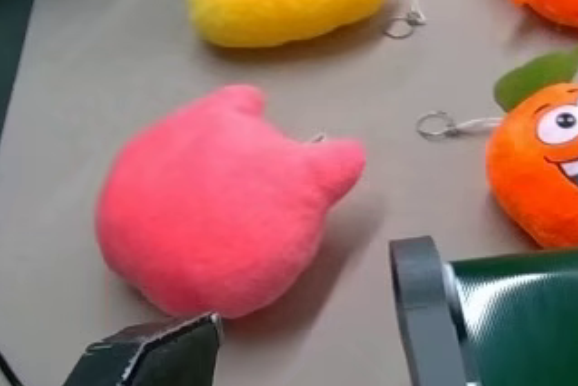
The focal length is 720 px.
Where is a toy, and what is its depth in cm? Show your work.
Position in the image: (214, 202)
Endpoints: (158, 306), (263, 122)
Apparent span = sqrt((263 - 158)^2 + (306 - 122)^2) = 212 px
Real span ≈ 8.3 cm
Distance from the camera = focal length * real span / apparent span = 720 * 8.3 / 212 = 28.2 cm
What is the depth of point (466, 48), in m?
0.37
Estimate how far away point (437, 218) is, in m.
0.31
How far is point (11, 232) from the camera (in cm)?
30.9
